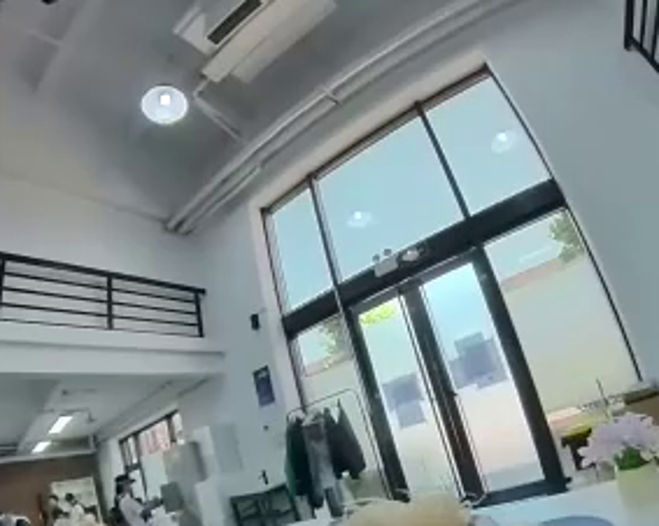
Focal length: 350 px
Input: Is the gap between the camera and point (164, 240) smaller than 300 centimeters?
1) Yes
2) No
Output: 2
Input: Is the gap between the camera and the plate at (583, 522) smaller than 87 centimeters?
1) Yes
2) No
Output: 1
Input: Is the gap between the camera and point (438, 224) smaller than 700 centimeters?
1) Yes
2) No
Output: 1
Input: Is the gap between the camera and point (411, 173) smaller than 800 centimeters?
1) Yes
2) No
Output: 1
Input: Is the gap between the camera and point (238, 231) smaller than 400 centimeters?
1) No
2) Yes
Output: 1
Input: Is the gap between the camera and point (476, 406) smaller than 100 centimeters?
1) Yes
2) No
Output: 2
